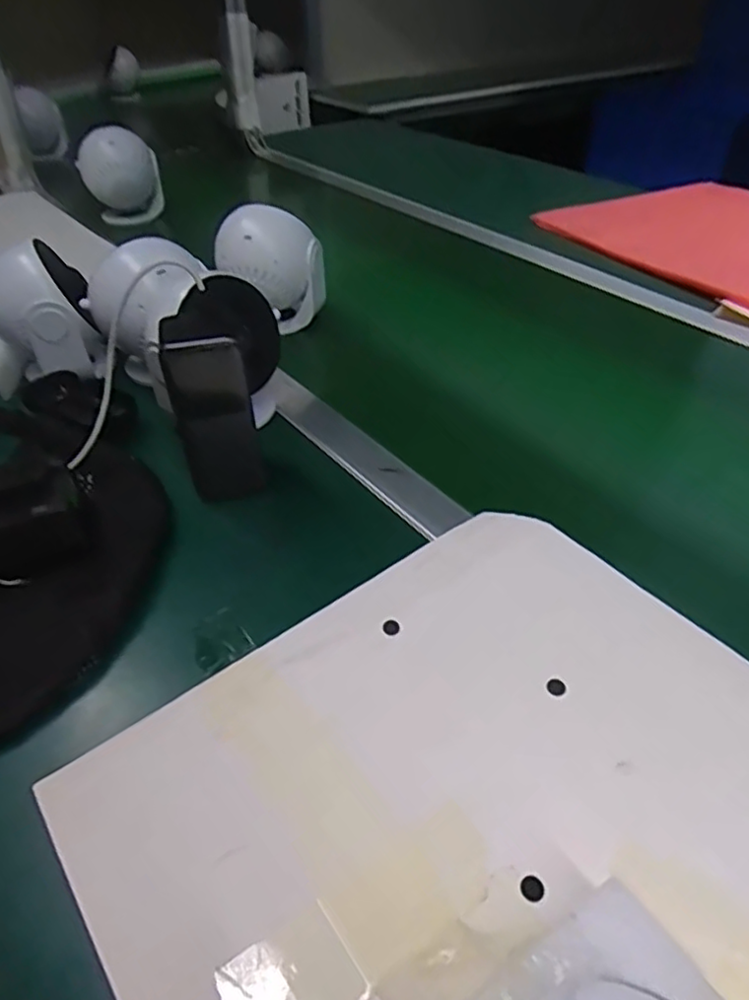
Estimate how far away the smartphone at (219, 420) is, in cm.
46.4
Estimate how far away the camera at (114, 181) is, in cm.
99.2
